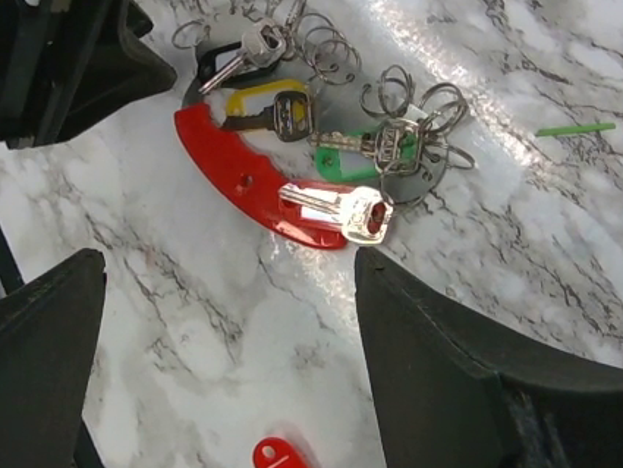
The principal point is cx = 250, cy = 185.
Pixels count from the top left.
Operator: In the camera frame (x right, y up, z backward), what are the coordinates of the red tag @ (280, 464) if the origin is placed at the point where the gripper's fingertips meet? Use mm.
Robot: (20, -107, -112)
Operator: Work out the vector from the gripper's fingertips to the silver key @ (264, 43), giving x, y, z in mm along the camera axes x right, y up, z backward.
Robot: (13, 91, -143)
